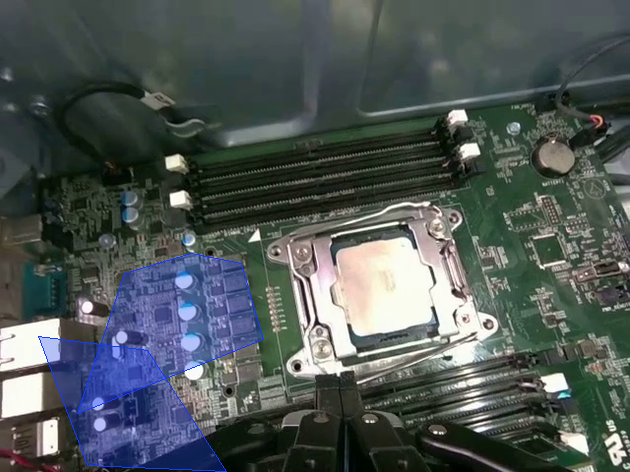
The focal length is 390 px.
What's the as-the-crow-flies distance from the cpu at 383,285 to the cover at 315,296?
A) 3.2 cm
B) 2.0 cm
A
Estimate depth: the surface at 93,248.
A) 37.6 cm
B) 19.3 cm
B
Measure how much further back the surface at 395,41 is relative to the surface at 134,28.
2.9 cm
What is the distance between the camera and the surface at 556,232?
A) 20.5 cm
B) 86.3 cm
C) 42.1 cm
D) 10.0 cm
A
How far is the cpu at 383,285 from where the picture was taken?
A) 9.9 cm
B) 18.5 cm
B
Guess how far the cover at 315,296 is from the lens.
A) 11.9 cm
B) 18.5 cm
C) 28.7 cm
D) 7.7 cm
B
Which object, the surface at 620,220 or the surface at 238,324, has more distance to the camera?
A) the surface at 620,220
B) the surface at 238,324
A
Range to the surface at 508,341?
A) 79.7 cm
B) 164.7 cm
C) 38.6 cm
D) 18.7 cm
D
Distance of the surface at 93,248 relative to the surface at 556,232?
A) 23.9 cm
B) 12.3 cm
A
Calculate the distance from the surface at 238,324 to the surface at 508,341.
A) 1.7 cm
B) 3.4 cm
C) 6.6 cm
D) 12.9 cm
D
